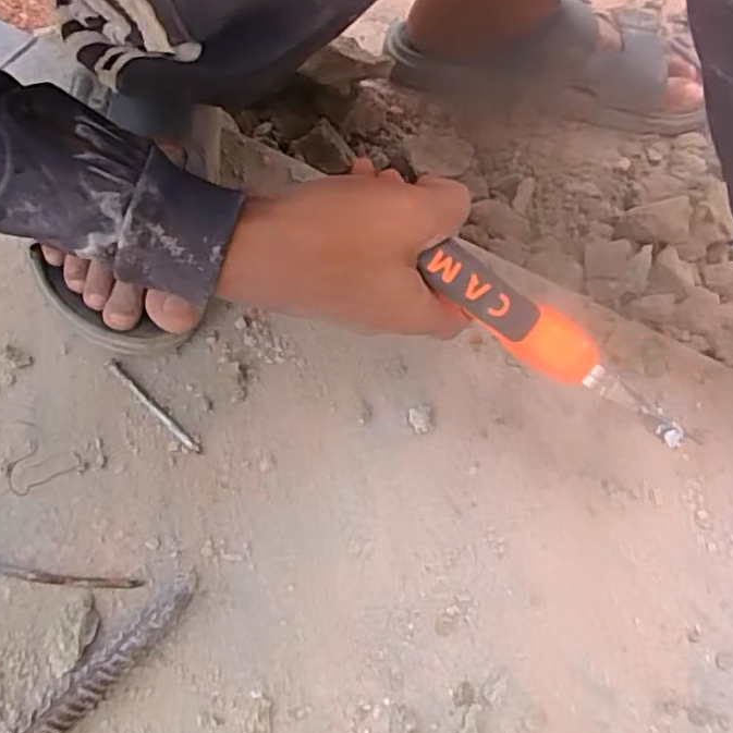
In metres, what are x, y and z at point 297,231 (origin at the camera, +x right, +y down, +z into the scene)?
(-0.026, -0.050, 0.247)

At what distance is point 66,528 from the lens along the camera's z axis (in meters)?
0.33

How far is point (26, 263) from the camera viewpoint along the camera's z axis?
392 mm

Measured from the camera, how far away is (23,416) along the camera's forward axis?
0.35m

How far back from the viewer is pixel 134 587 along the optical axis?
32.5cm

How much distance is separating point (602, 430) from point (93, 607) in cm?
28.2

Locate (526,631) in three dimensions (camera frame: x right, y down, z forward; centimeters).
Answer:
(7.6, 12.7, 34.2)

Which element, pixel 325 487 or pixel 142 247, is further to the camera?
pixel 325 487

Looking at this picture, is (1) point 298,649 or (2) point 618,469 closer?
(1) point 298,649

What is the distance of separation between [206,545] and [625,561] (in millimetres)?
214

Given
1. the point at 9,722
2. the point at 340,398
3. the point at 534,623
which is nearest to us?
the point at 9,722

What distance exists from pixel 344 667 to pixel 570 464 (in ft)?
0.53

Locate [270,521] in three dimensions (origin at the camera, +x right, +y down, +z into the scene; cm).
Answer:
(-5.0, 7.9, 34.9)

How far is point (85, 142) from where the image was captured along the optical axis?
0.24 meters

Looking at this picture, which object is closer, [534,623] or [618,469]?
[534,623]

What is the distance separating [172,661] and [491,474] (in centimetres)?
18.5

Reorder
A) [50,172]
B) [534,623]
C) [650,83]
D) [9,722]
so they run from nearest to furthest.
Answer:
[50,172] < [9,722] < [534,623] < [650,83]

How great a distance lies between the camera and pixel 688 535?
0.37 m

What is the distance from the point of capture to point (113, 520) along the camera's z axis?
1.110 ft

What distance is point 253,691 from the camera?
1.031 ft

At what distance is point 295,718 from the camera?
0.31 metres

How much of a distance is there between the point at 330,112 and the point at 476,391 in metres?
0.27

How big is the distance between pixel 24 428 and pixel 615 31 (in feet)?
1.68
